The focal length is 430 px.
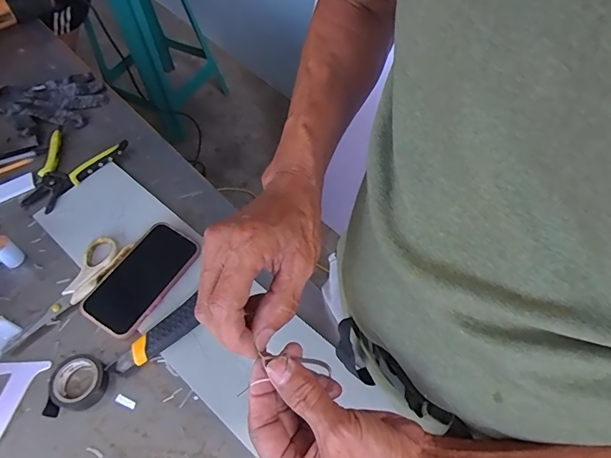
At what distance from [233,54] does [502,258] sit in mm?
1807

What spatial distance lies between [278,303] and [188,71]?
79.21 inches

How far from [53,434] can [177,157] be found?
1.346 ft

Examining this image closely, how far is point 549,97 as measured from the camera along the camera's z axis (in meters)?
0.183

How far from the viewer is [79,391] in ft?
1.615

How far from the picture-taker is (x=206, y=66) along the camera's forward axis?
1.751 metres

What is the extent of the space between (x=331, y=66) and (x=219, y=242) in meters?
0.191

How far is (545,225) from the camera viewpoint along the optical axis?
0.227 m

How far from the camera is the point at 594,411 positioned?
237 mm

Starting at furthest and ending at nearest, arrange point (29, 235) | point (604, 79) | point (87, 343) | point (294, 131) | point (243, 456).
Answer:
point (29, 235) > point (87, 343) > point (243, 456) > point (294, 131) > point (604, 79)

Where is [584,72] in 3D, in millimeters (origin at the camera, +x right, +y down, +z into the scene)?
(107, -60, 164)

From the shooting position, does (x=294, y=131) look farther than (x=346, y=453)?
Yes

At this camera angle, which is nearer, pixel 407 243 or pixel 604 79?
pixel 604 79

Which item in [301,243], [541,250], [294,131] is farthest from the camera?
[294,131]

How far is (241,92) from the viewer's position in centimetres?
185.6

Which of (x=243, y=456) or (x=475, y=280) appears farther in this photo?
(x=243, y=456)

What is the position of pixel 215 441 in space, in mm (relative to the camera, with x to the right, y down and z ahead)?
(-94, 224, 453)

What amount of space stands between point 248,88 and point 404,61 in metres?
1.724

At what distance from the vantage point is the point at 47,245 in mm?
601

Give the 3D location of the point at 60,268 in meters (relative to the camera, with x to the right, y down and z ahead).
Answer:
(-0.329, 0.053, 0.577)

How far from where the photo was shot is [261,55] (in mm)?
1865

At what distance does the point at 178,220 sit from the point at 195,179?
3.41 inches

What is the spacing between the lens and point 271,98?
1.896 metres
